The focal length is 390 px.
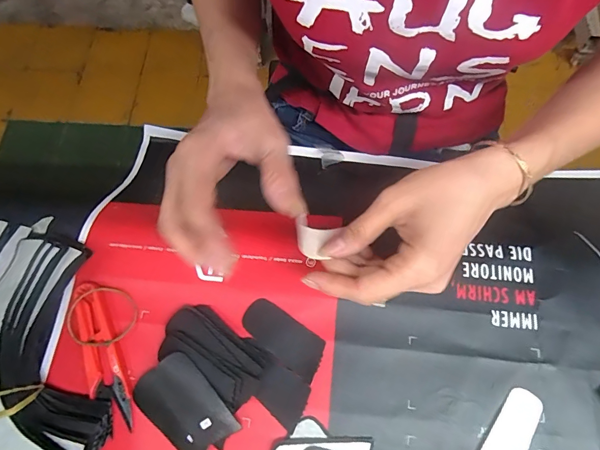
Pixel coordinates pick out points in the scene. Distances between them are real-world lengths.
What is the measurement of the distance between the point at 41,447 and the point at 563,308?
0.394m

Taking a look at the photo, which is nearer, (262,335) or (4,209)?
(262,335)

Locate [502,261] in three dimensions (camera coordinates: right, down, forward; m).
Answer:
(0.171, 0.031, 0.328)

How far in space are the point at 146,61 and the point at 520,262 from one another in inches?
55.81

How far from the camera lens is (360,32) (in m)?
0.272

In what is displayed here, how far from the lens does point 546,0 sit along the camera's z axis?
0.233 m

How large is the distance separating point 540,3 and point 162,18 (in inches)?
57.99

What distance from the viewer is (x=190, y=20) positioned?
1416 mm

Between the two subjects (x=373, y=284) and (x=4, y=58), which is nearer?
(x=373, y=284)

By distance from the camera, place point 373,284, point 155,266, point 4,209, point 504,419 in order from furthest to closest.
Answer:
point 4,209
point 155,266
point 504,419
point 373,284

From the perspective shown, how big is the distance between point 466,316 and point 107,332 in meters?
0.290

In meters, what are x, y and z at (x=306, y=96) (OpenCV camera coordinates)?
(0.007, -0.144, 0.441)

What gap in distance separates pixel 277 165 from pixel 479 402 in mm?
233

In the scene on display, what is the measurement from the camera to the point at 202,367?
29.9 centimetres

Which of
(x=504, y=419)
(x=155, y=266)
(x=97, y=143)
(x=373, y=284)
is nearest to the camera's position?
(x=373, y=284)

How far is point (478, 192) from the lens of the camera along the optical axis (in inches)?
9.62

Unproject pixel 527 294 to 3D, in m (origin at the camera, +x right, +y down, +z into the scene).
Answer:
(0.187, 0.057, 0.318)

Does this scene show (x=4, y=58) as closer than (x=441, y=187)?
No

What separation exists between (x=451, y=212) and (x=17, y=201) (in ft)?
4.375

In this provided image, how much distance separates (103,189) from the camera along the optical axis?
1254 mm

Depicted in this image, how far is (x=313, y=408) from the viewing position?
29.8 cm

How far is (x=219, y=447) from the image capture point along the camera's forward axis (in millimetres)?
291

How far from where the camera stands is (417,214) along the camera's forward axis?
0.801 feet
